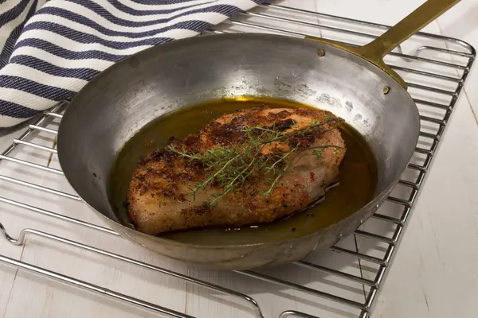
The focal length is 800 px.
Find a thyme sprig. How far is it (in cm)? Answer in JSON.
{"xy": [255, 157], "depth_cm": 62.9}
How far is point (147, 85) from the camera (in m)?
0.748
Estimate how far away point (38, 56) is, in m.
0.788
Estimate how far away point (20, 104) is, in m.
0.751
